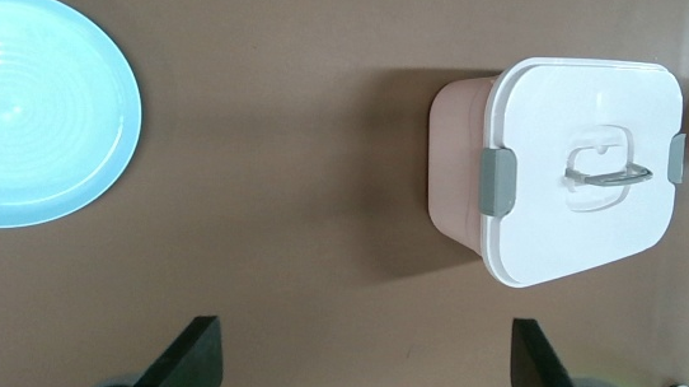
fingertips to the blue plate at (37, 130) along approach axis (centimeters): 23.8
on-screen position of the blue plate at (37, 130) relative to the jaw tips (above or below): above
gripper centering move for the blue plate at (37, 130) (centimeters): 28.1 left, 6.5 up
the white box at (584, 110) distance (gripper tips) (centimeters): 43.6
